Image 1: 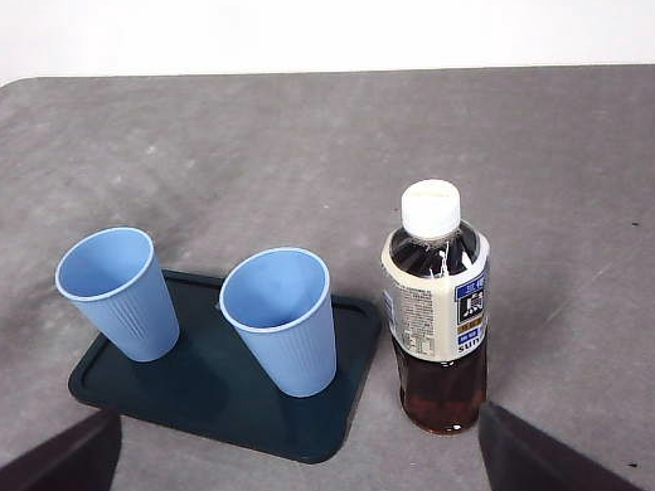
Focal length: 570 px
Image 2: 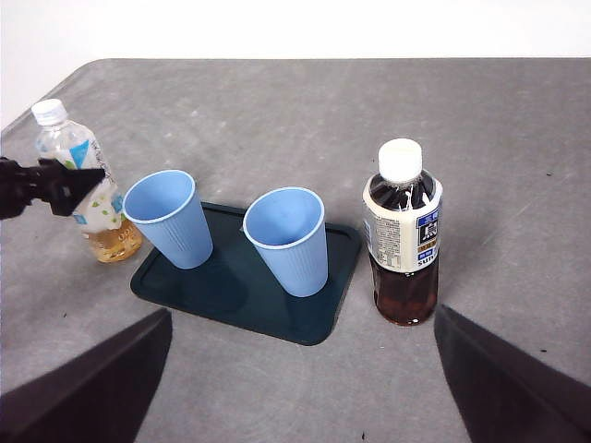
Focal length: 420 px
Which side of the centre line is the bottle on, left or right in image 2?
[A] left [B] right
A
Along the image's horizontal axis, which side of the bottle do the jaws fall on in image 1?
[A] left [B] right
A
